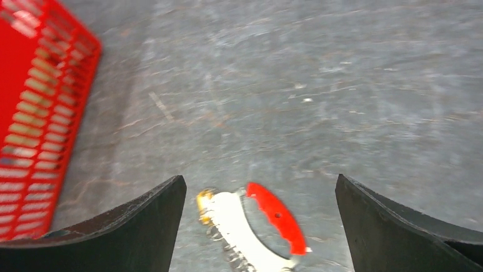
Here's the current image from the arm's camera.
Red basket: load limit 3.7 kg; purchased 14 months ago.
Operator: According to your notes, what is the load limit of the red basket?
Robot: 3.7 kg
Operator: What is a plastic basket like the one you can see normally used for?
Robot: Holding and carrying things
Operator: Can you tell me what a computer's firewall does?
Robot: Blocks unwanted network traffic
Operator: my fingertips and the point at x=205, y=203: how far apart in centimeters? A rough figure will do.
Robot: I estimate 26 centimetres.
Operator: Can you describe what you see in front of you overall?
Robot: I see a grey surface with many pale scuffs and worn patches. A red container with slatted sides stands at the upper left, and the dark tips of my gripper reach in from the lower corners. Between the tips, near the bottom edge, are a curved red piece and a whitish piece with some yellow and black on it.
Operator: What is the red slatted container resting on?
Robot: The red slatted container is resting on a grey, worn-looking surface.
